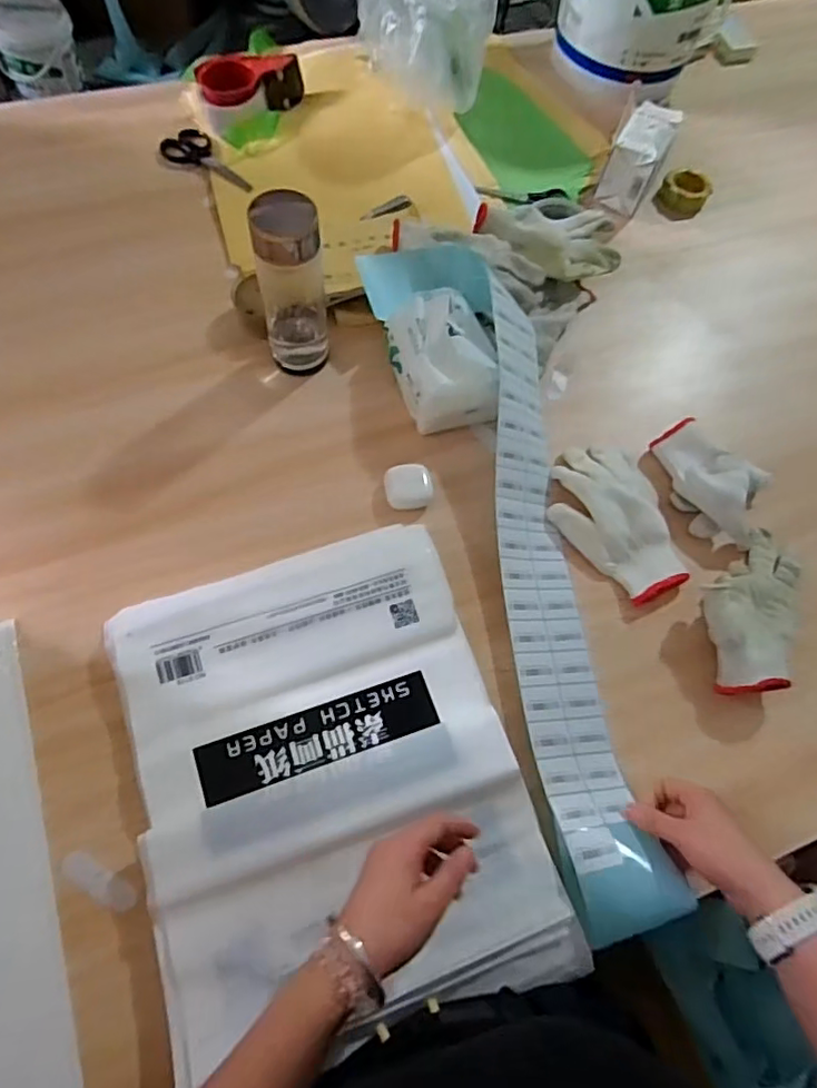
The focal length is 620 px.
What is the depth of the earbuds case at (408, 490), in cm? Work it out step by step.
Endpoints: (383, 487), (434, 487)
True size: about 5.3 cm
Size in pixels = 434 - 383 = 51 px
Depth = focal length * true size / size in pixels = 620 * 5.3 / 51 = 64.4 cm
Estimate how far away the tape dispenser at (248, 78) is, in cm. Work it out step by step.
Endpoints: (195, 82), (303, 82)
True size: about 15.1 cm
Size in pixels = 303 - 195 = 108 px
Depth = focal length * true size / size in pixels = 620 * 15.1 / 108 = 86.7 cm
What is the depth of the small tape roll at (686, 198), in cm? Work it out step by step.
Endpoints: (696, 171), (669, 219)
True size: about 7.9 cm
Size in pixels = sqrt((696 - 669)^2 + (219 - 171)^2) = 55 px
Depth = focal length * true size / size in pixels = 620 * 7.9 / 55 = 89.1 cm
